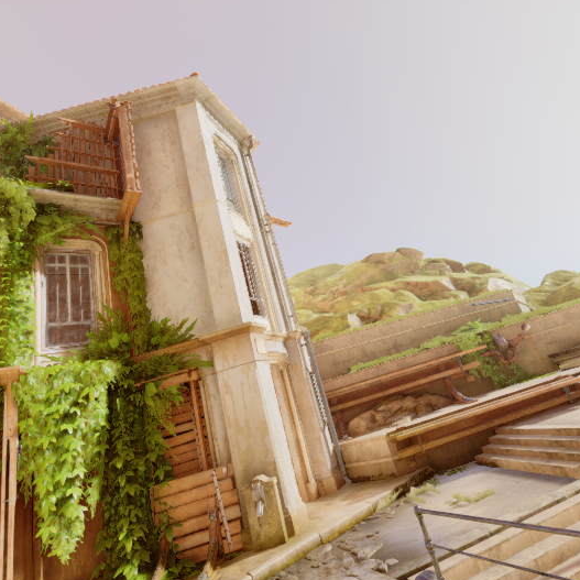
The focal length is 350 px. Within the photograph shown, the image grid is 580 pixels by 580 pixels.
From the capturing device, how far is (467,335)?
12.7 metres

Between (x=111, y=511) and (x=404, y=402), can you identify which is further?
(x=404, y=402)

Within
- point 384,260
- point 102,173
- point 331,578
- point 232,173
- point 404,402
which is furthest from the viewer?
point 384,260

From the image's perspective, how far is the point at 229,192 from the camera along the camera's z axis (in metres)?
12.7

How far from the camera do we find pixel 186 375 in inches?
344

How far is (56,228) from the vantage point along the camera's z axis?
937 centimetres

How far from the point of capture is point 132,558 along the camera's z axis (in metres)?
7.37

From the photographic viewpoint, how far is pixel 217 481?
8.00 meters

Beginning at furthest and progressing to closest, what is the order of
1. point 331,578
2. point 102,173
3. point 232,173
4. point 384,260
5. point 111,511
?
point 384,260 > point 232,173 > point 102,173 > point 111,511 > point 331,578

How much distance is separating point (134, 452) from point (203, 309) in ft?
11.5

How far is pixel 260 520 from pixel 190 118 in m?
11.2

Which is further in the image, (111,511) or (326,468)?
(326,468)

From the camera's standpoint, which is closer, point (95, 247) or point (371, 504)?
point (371, 504)

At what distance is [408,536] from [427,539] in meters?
2.54

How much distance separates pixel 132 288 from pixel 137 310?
0.63 meters

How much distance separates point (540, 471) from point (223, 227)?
366 inches

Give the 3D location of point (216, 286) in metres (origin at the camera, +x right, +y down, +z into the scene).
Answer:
(-1.93, -0.12, 9.45)

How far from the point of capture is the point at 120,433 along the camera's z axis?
829 centimetres

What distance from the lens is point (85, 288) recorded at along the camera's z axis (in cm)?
1343

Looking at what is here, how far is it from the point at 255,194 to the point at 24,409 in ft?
30.5

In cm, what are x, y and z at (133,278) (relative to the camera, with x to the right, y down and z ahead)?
(-415, -33, 969)

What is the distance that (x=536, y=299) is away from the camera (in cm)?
1886

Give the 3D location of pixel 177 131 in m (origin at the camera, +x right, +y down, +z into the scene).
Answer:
(-3.62, -5.18, 11.37)
